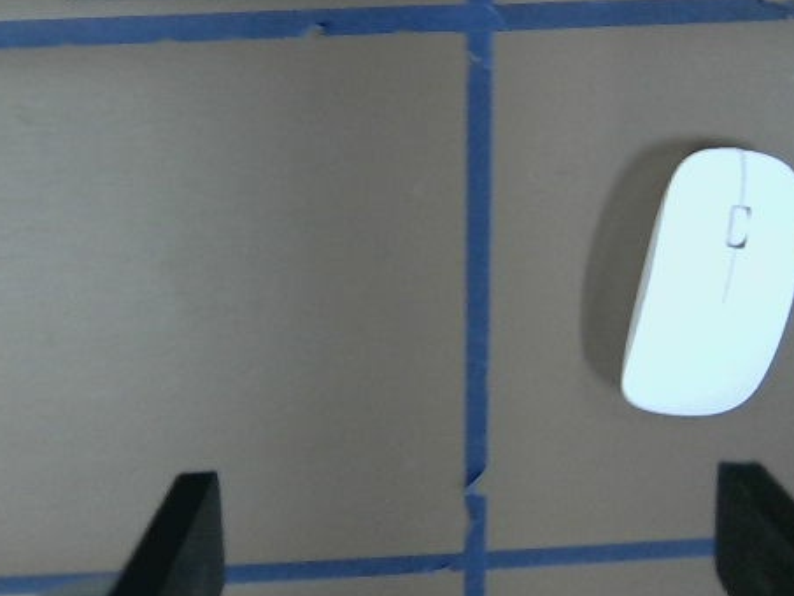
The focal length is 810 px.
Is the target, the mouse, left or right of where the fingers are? right
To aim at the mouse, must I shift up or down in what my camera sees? up
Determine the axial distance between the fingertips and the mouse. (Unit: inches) 6.0
